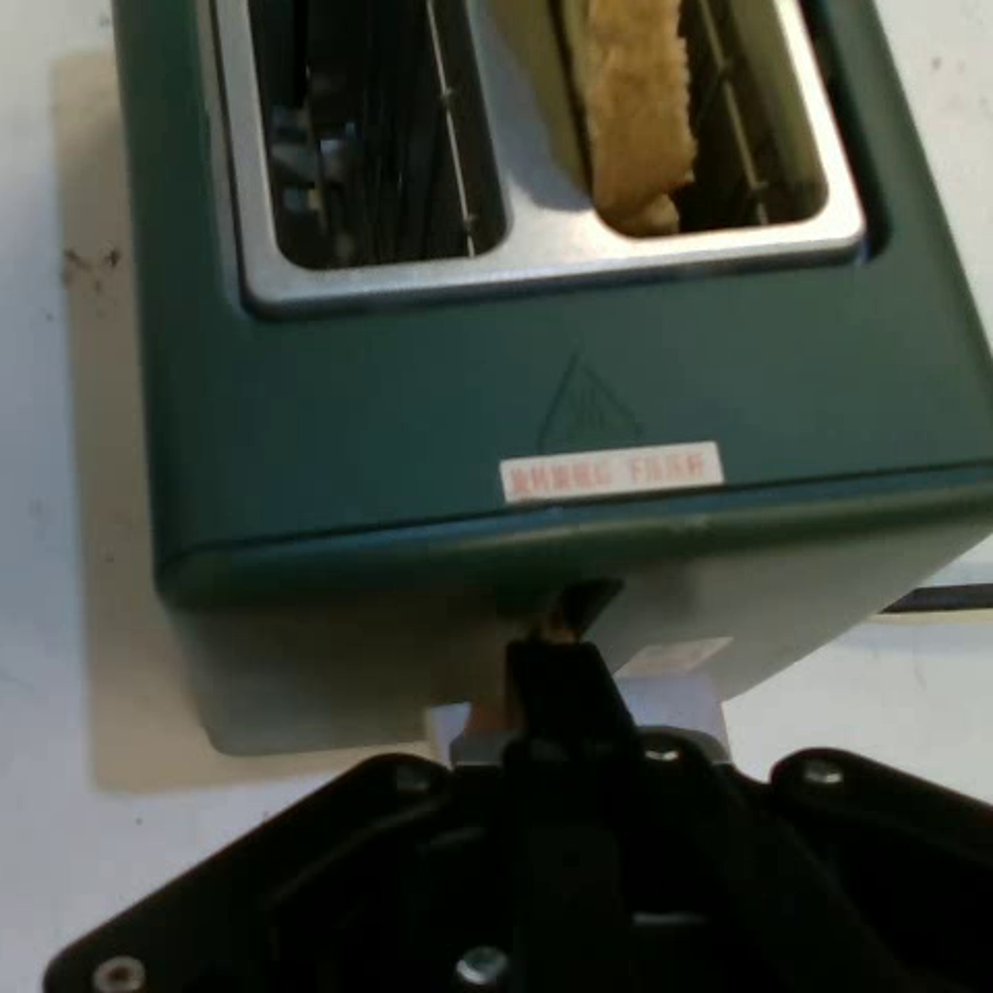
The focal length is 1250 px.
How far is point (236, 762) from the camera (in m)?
0.327
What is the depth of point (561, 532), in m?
0.170
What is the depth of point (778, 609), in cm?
21.1
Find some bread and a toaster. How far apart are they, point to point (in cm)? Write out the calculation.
Bread: pixel (638, 104), depth ≈ 18.1 cm
Toaster: pixel (497, 414), depth ≈ 17.6 cm
Difference across the image ≈ 4.9 cm
Depth difference = 18.1 - 17.6 = 0.5 cm
Total distance = √(difference across the image² + depth difference²) = √(4.9² + 0.5²) = 4.9 cm
